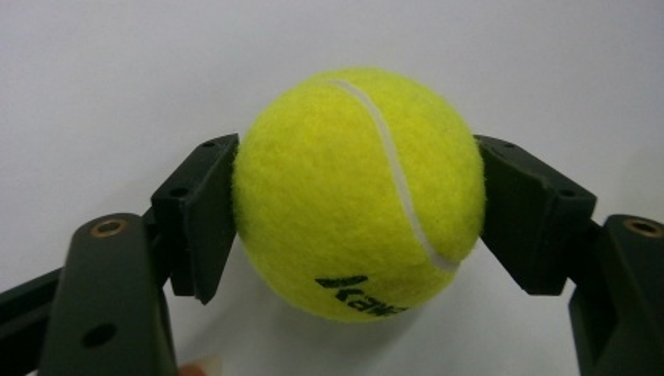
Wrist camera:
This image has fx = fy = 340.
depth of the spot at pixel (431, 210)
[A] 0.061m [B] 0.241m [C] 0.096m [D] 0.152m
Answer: A
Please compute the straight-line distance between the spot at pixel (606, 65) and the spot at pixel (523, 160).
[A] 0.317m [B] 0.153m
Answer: B
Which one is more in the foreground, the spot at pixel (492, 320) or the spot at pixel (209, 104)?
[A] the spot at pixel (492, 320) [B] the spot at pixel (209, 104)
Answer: A
